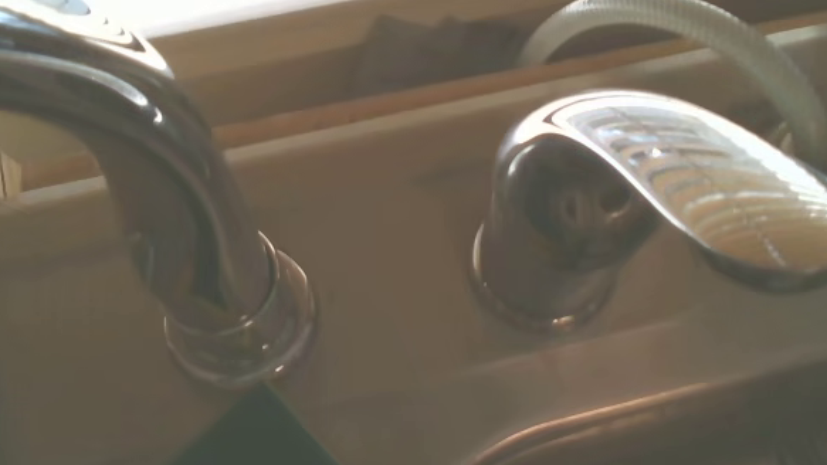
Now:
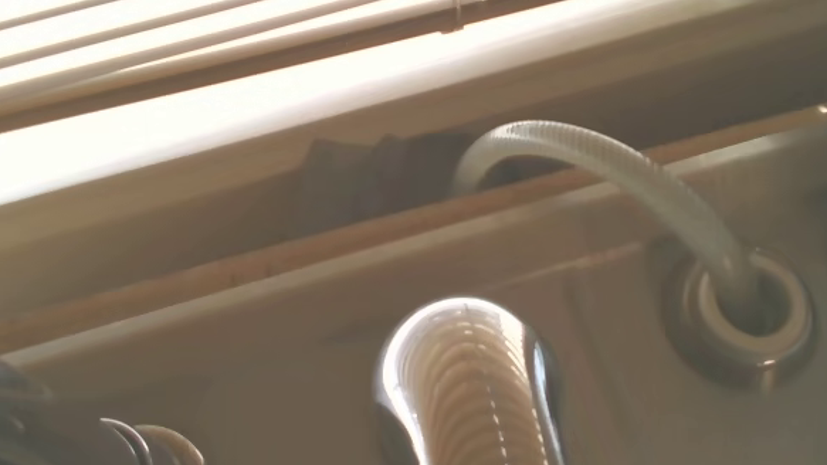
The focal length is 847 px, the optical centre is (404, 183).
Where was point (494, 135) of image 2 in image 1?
[572, 8]
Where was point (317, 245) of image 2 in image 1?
[400, 102]
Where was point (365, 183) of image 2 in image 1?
[422, 64]
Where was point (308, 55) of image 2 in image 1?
out of view
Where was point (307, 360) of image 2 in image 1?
[400, 198]
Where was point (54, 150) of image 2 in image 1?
[129, 2]
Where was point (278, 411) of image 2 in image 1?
[373, 242]
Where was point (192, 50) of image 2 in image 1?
out of view
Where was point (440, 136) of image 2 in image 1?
[498, 23]
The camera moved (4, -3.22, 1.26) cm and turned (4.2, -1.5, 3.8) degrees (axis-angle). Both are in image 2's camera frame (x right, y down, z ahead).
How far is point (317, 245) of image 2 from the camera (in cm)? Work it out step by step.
Same point in image 1: (400, 102)
Lens distortion: small
Corrected for the turn = (400, 102) rotated by (-4.2, 1.5, -3.8) degrees = (419, 164)
Shift in x = 419 − 317 = 102 px
Pixels from centre = 419 − 404 = 15 px
Depth = (focal length × move right − pixels from centre × move ahead) / shift = (847 × 4 − 15 × 1.26) / 102 = (3388 − 18.9) / 102 = 3369.1 / 102 = 33.0 cm
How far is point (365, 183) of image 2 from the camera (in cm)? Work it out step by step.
Same point in image 1: (422, 64)
Lens distortion: small
Corrected for the turn = (422, 64) rotated by (-4.2, 1.5, -3.8) degrees = (438, 125)
Shift in x = 438 − 365 = 73 px
Pixels from centre = 438 − 404 = 34 px
Depth = (focal length × move right − pixels from centre × move ahead) / shift = (847 × 4 − 34 × 1.26) / 73 = (3388 − 42.84) / 73 = 3345.16 / 73 = 45.8 cm
